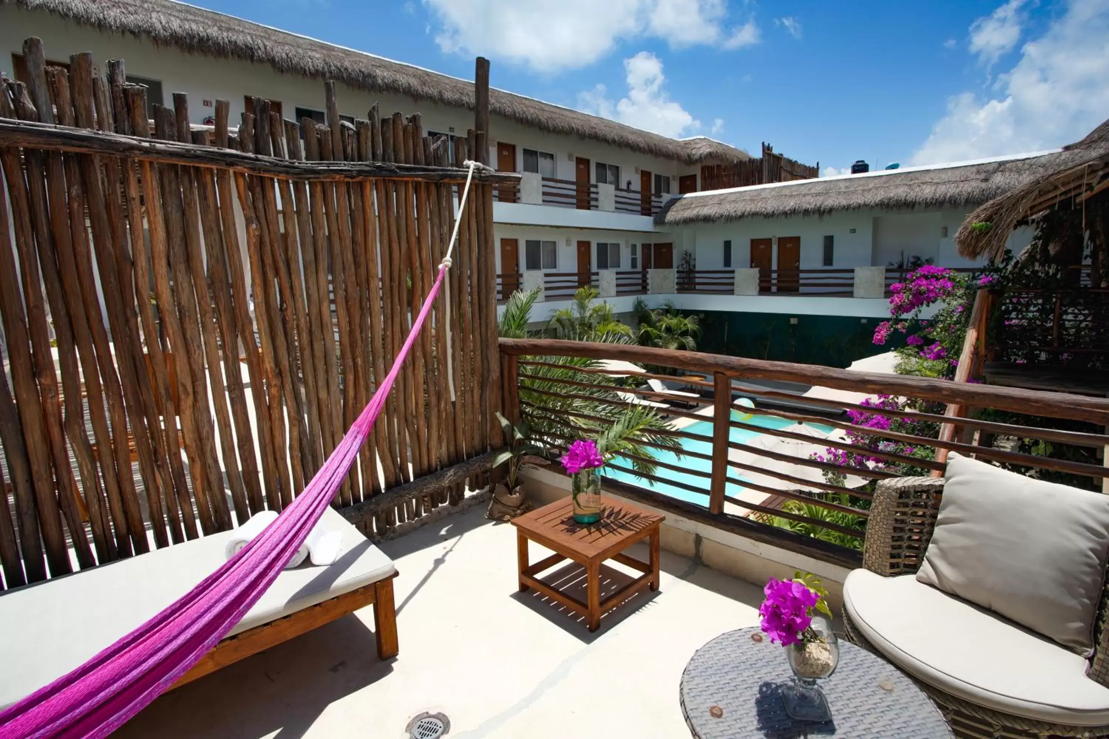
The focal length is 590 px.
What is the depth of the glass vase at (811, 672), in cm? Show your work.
Edges: (817, 613), (807, 722)
True size ≈ 29.3 cm
Apparent size = sqrt((817 - 807)^2 + (722 - 613)^2) = 109 px
Depth = focal length * true size / apparent size = 590 * 29.3 / 109 = 158.6 cm
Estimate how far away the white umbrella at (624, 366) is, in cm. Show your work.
Edges: (599, 366), (644, 369)
True size ≈ 30.1 cm
Apparent size = sqrt((644 - 599)^2 + (369 - 366)^2) = 45 px
Depth = focal length * true size / apparent size = 590 * 30.1 / 45 = 394.6 cm
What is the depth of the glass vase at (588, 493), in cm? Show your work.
Edges: (586, 468), (587, 524)
True size ≈ 27.5 cm
Apparent size = sqrt((587 - 586)^2 + (524 - 468)^2) = 56 px
Depth = focal length * true size / apparent size = 590 * 27.5 / 56 = 289.7 cm
